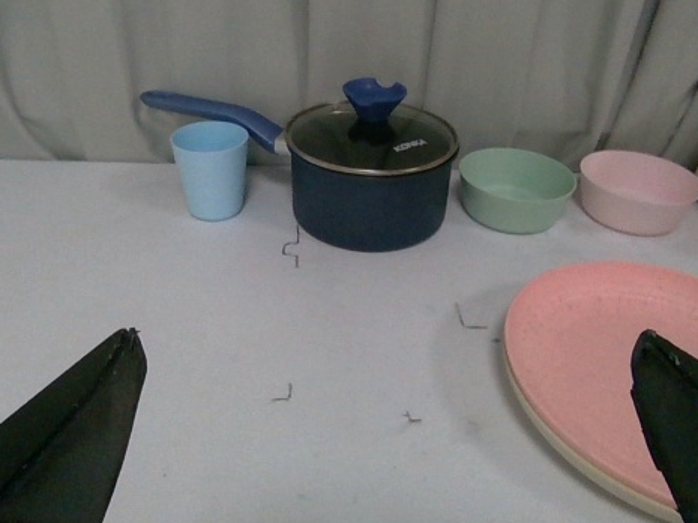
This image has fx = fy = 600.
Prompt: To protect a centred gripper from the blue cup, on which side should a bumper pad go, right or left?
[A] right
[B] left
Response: B

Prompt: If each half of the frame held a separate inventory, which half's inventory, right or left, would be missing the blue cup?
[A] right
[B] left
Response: A

